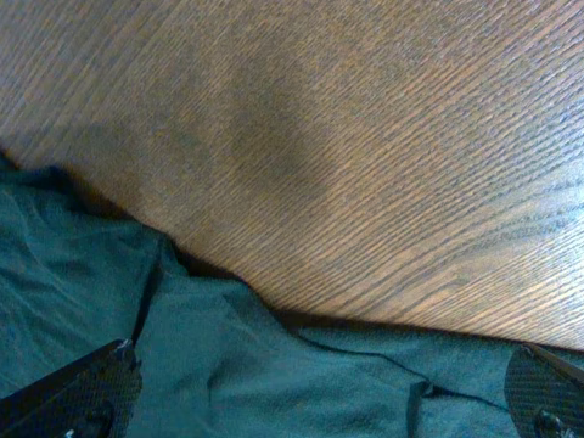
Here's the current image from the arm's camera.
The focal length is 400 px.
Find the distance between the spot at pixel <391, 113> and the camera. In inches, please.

6.2 inches

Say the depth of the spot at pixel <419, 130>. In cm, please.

15.7 centimetres

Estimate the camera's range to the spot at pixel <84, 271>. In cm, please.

22.9 centimetres

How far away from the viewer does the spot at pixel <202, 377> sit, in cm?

23.1 centimetres

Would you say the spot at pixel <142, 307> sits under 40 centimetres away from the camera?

yes

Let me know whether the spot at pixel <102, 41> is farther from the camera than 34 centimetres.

no

